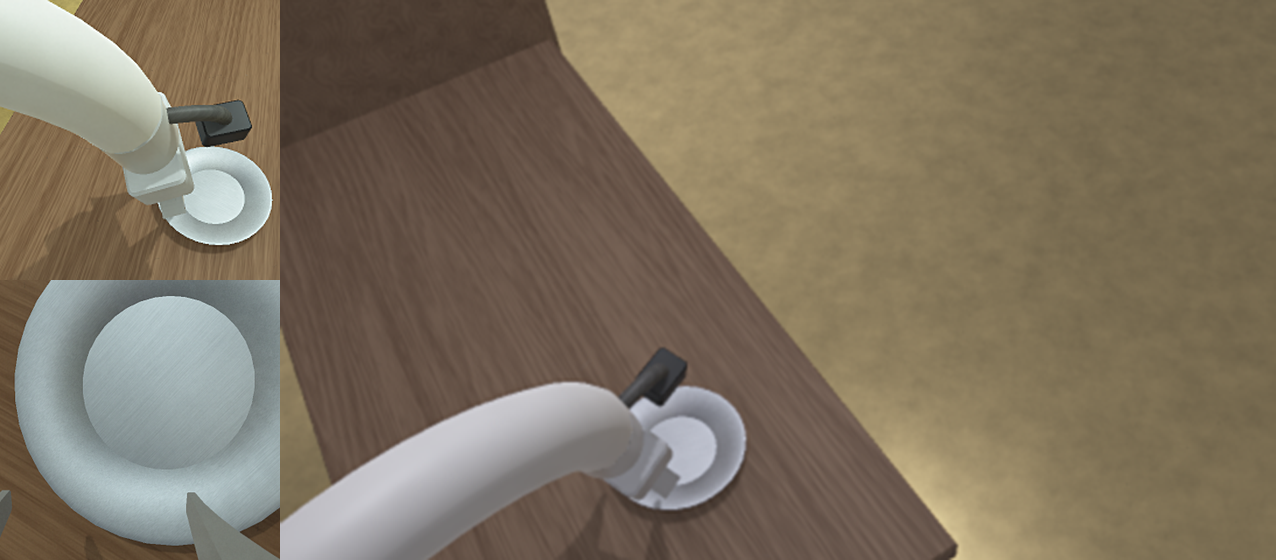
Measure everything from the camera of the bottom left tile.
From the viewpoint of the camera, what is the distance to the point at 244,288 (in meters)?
0.157

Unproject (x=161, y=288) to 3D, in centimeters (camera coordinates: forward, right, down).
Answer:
(17.0, 1.0, -6.1)

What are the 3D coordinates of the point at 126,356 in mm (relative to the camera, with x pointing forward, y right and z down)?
(175, -7, -30)

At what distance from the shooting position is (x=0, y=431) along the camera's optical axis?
0.196 metres

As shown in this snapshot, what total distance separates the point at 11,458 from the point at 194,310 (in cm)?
12.1

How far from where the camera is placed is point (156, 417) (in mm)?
171

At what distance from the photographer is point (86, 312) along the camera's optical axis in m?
0.174

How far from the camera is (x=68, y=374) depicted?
0.584 ft

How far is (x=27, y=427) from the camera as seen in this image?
17.6cm

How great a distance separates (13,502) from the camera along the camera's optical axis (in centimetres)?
19.3

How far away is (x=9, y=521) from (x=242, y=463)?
0.411ft

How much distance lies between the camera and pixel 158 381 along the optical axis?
17.1 cm

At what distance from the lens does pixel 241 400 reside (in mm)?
163

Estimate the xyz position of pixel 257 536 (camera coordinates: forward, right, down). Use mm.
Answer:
(164, 52, 52)
